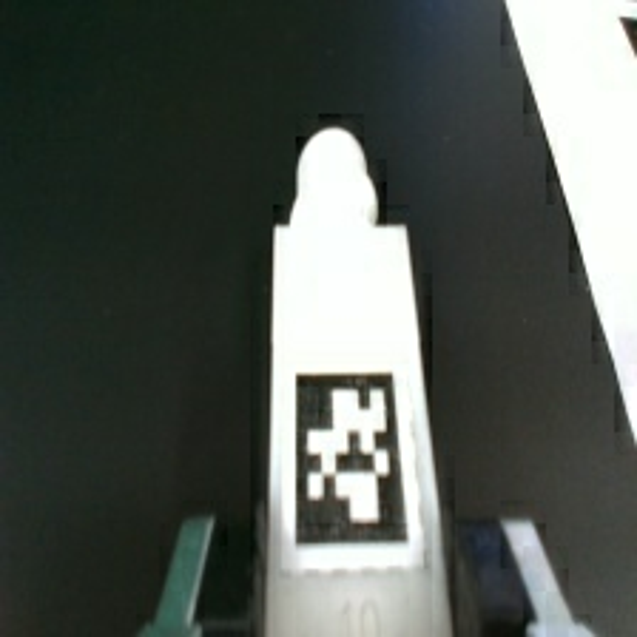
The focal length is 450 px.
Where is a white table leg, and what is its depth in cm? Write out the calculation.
Position in the image: (348, 371)
Opposite edges: (271, 382), (422, 382)
Apparent span = 422 − 271 = 151 px
True span ≈ 3.0 cm
Distance = focal length × true span / apparent span = 450 × 3.0 / 151 = 8.9 cm
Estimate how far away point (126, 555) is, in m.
0.105
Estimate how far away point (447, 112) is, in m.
0.171
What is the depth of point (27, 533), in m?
0.105
